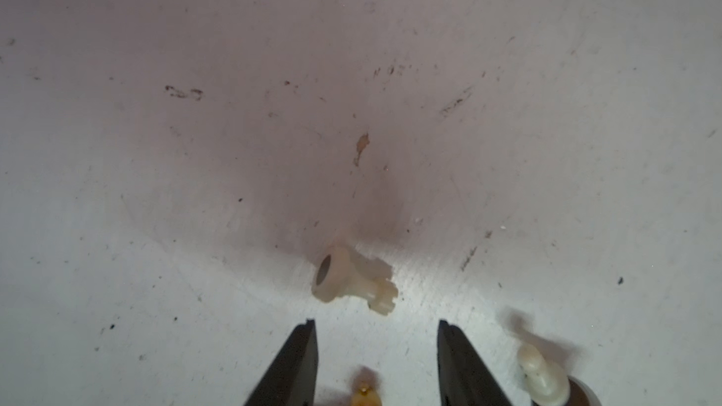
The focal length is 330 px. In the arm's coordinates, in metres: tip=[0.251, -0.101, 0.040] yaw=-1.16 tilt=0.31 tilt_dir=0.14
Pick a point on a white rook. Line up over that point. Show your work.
White rook: at (351, 280)
Spot straight below the gripper: (368, 296)
Error right in the picture ≈ -0.006 m
Error up in the picture ≈ 0.007 m
Picture right, in the arm's axes = (cos(yaw), sin(yaw)) = (cos(-1.16), sin(-1.16)) = (0.399, -0.917)
Picture up, in the arm's axes = (-sin(yaw), cos(yaw)) = (0.917, 0.399)
Move = error right · picture right + error up · picture up = -0.006 · (0.399, -0.917) + 0.007 · (0.917, 0.399) = (0.004, 0.008) m
Target = tip + move = (0.251, -0.101) + (0.004, 0.008) = (0.255, -0.093) m
Distance to move = √(0.004² + 0.008²) = 0.009 m
Lined up to begin with (within 0.02 m)? 0.009 < 0.02, so yes
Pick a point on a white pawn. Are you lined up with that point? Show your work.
White pawn: at (540, 378)
Spot straight below the gripper: (368, 296)
Error right in the picture ≈ 0.064 m
Error up in the picture ≈ -0.032 m
Picture right, in the arm's axes = (cos(yaw), sin(yaw)) = (cos(-1.16), sin(-1.16)) = (0.399, -0.917)
Picture up, in the arm's axes = (-sin(yaw), cos(yaw)) = (0.917, 0.399)
Move = error right · picture right + error up · picture up = 0.064 · (0.399, -0.917) + (-0.032) · (0.917, 0.399) = (-0.004, -0.071) m
Target = tip + move = (0.251, -0.101) + (-0.004, -0.071) = (0.247, -0.172) m
Distance to move = √((-0.004)² + (-0.071)²) = 0.071 m
Lined up (within 0.02 m)? 0.071 ≥ 0.02, so no
